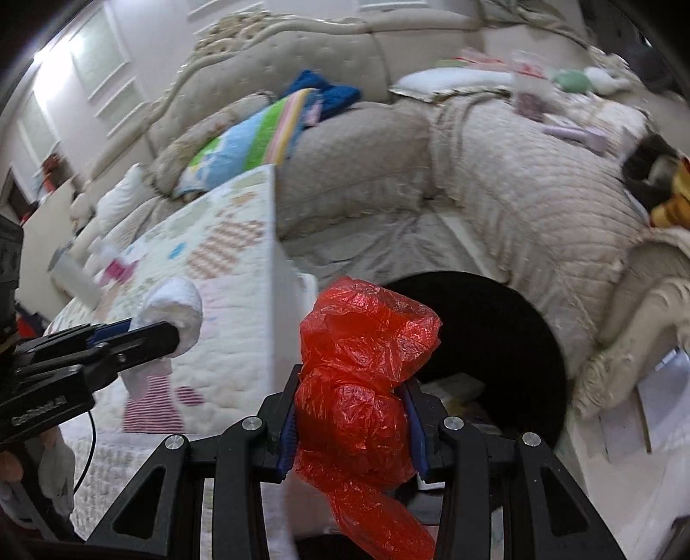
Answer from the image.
Prompt: From the crumpled red plastic bag at (362, 379), how far is the black bin at (495, 336)?
Response: 18.9 centimetres

Prompt: distance camera the surface at (169, 222)
Response: 48.0 centimetres

Prompt: What distance separates the surface at (152, 191) from the surface at (195, 401)?
Response: 108.2 centimetres

